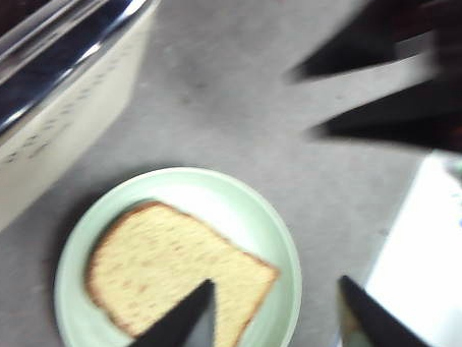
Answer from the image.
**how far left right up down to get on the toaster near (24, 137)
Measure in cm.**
left 13.3 and up 0.6

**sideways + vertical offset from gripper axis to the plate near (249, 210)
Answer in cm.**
left 2.8 and down 11.5

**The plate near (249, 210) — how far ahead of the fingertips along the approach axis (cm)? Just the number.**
30.7

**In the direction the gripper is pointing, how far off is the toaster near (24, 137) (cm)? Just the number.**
13.0

